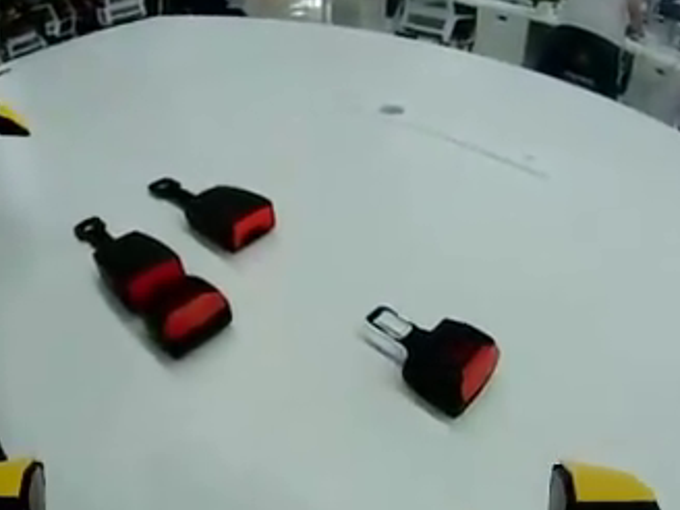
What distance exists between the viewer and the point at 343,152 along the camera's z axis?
22.47 inches

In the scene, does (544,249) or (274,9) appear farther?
(274,9)

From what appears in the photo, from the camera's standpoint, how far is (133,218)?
1.358 feet

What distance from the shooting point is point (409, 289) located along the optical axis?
0.356 metres

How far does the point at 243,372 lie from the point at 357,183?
0.942ft

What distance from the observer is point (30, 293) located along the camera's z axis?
12.34 inches

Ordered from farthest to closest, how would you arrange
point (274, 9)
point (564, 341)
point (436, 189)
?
point (274, 9), point (436, 189), point (564, 341)

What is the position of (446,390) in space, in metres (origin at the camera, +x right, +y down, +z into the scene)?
(0.068, 0.082, 0.257)

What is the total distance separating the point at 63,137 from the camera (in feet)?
1.903

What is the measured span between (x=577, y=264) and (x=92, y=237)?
1.592ft

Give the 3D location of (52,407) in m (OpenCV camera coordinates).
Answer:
(-0.187, 0.099, 0.231)

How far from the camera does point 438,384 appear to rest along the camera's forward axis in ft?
0.848

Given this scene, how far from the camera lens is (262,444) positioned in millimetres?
234

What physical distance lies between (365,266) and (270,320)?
0.333 feet

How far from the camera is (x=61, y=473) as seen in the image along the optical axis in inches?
7.68

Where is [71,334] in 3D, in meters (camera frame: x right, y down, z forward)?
(-0.202, 0.059, 0.283)

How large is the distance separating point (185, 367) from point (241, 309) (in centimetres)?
6.7

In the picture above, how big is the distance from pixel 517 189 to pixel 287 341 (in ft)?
1.242

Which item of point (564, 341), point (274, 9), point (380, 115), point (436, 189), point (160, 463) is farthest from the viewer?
point (274, 9)

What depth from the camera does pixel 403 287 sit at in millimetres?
358

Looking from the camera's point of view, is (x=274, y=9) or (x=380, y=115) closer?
(x=380, y=115)

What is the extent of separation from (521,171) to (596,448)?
431 millimetres

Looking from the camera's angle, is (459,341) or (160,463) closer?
(160,463)
